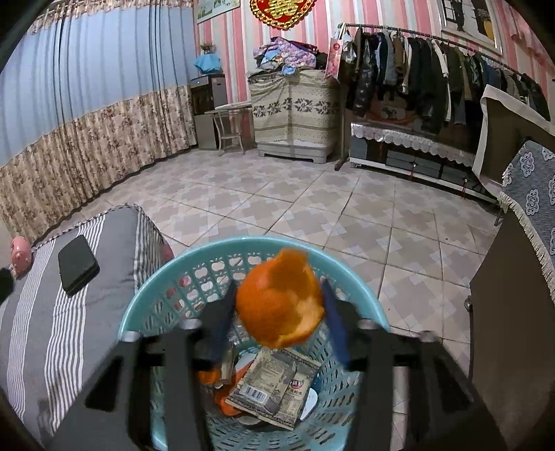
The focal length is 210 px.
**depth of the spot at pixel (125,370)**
4.3 cm

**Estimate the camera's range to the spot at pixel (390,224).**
107.3 cm

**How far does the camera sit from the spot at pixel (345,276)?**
20.1 cm

